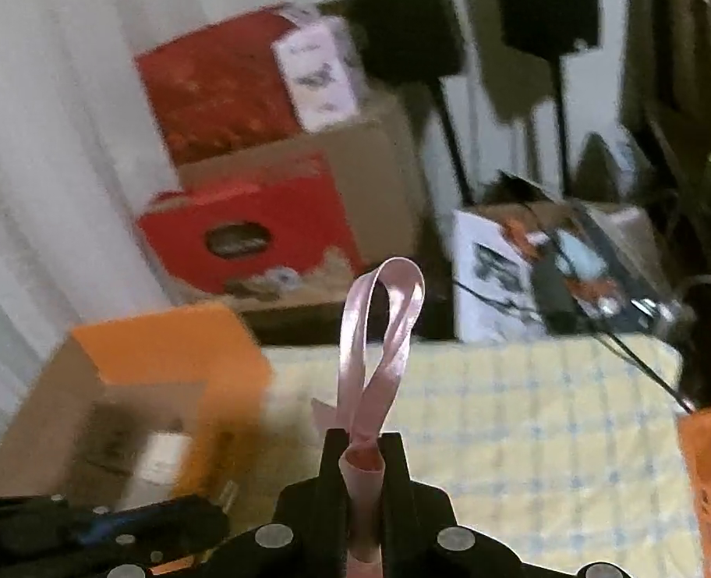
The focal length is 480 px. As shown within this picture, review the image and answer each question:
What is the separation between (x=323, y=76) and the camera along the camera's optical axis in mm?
683

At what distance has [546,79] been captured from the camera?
925mm

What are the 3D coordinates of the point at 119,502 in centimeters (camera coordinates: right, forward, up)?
(-19.2, 32.6, -17.0)

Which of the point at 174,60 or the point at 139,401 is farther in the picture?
the point at 174,60

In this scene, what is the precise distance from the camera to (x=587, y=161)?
1021mm

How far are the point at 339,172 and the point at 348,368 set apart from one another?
0.635 meters

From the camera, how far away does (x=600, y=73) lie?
88.2 cm

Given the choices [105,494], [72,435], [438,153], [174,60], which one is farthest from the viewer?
[438,153]

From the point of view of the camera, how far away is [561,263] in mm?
675

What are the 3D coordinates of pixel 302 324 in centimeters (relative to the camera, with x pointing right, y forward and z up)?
(-8.9, 80.3, -6.0)

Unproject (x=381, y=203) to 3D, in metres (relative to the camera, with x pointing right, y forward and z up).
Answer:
(0.042, 0.764, 0.137)

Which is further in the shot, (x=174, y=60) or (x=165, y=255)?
(x=165, y=255)

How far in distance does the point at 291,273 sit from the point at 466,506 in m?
0.526

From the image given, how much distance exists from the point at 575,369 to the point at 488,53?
79.8 cm

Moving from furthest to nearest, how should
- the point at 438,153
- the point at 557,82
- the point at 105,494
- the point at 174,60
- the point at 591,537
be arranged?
the point at 438,153 → the point at 557,82 → the point at 174,60 → the point at 105,494 → the point at 591,537

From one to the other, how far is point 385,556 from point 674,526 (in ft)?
0.952

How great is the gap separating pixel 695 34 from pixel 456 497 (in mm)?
869

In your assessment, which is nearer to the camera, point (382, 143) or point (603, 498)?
point (603, 498)

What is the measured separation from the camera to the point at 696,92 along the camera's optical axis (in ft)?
2.172

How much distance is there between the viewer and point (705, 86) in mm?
636

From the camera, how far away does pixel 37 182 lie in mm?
490

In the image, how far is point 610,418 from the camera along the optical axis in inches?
12.68

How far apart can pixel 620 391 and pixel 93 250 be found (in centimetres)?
63.2
